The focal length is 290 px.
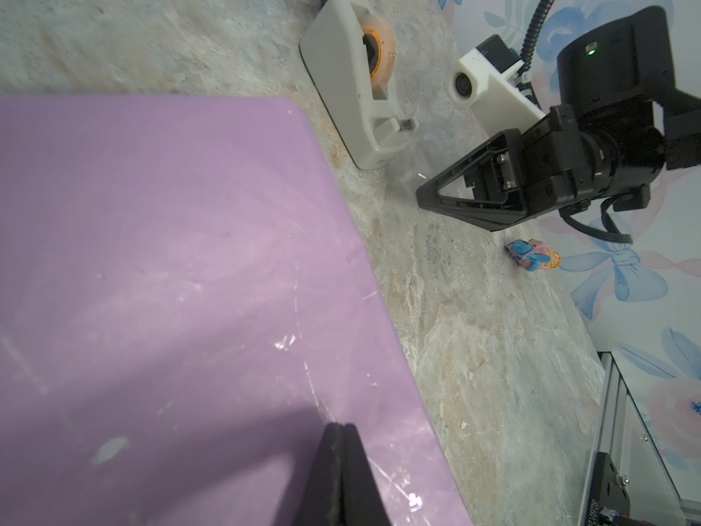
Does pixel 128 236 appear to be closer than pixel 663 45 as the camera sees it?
Yes

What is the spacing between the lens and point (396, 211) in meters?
0.278

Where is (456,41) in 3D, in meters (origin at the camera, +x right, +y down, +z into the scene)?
(0.193, -0.376, 0.550)

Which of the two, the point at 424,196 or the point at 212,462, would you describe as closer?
the point at 212,462

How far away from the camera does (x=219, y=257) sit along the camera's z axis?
83mm

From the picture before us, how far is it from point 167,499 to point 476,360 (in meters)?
0.279

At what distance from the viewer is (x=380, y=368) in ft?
0.380

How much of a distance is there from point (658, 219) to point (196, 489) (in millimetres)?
638

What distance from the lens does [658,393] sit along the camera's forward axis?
0.518 m

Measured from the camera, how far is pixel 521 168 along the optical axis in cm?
23.7

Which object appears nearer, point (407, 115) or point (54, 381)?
point (54, 381)

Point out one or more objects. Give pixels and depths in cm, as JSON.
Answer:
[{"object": "paper", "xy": [133, 272], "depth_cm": 7.1}]

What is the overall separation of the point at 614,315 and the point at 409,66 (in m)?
0.520

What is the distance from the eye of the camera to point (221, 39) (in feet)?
0.691

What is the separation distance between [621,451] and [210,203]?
0.631 m

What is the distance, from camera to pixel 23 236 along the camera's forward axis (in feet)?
0.205

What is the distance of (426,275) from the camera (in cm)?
27.9

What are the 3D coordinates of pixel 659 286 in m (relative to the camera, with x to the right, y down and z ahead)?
(0.484, 0.034, 0.475)
